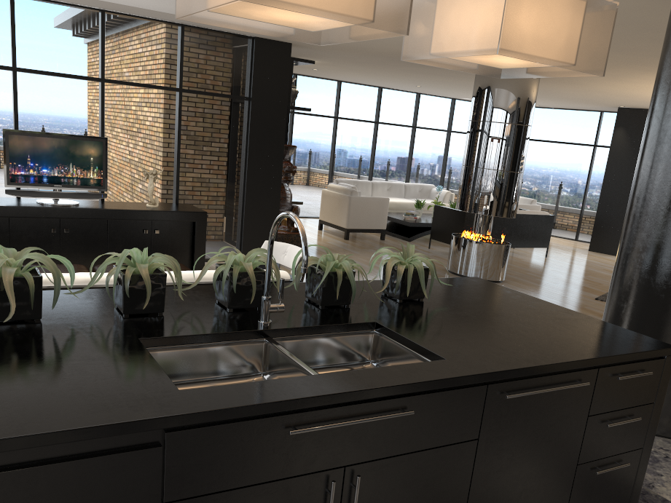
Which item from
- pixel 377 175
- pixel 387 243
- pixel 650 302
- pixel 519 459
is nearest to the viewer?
pixel 519 459

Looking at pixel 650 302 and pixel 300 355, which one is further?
pixel 650 302

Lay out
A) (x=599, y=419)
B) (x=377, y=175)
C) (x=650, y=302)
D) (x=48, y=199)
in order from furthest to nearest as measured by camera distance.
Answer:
1. (x=377, y=175)
2. (x=48, y=199)
3. (x=650, y=302)
4. (x=599, y=419)

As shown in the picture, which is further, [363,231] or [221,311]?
[363,231]

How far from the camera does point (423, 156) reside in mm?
14579

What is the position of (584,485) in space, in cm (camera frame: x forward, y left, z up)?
(240, -96, -90)

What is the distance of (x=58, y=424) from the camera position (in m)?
1.39

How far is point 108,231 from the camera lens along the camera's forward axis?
6.91 metres

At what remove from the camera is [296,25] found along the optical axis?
2.22m

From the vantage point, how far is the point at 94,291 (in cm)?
246

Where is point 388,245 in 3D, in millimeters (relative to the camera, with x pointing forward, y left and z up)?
(10916, -899, 93)

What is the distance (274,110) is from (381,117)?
5.95 meters

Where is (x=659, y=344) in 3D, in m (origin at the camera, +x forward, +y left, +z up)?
(2.51, -1.28, -0.37)

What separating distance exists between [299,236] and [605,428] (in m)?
7.13

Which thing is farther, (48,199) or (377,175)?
(377,175)

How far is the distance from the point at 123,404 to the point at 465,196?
772cm

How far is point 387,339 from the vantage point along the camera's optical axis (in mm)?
2363

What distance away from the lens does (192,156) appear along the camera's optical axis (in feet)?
26.0

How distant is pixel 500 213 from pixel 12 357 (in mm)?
7495

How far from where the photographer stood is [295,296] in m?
2.68

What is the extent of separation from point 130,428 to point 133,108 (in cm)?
662

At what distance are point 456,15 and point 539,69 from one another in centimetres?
55

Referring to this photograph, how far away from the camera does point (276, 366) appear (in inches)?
84.0
